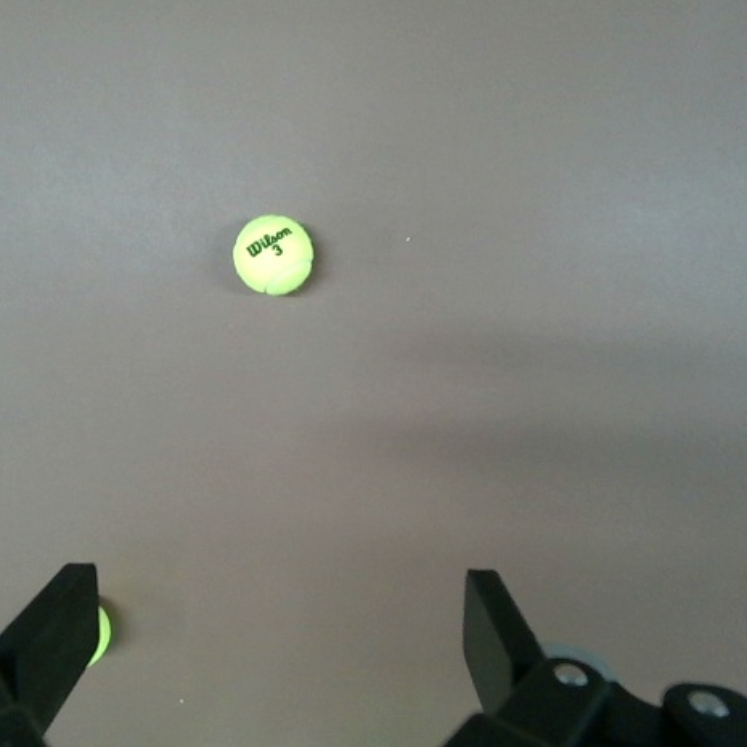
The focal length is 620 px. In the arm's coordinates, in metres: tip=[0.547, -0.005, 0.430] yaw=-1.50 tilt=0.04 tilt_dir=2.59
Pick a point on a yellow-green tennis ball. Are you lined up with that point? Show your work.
Yellow-green tennis ball: pixel (272, 248)
Going straight down, the gripper lands at: (322, 377)
Offset right in the image ~ -0.038 m
Offset up in the image ~ 0.118 m
Image right, in the arm's axes = (cos(yaw), sin(yaw)) = (cos(-1.50), sin(-1.50)) = (0.071, -0.997)
Image up, in the arm's axes = (-sin(yaw), cos(yaw)) = (0.997, 0.071)
Move = offset right * image right + offset up * image up = -0.038 * (0.071, -0.997) + 0.118 * (0.997, 0.071) = (0.115, 0.046) m
Target = tip + move = (0.547, -0.005) + (0.115, 0.046) = (0.662, 0.041) m
Distance to move = sqrt(0.115**2 + 0.046**2) = 0.124 m
Lined up (within 0.02 m)? 0.124 >= 0.02, so no
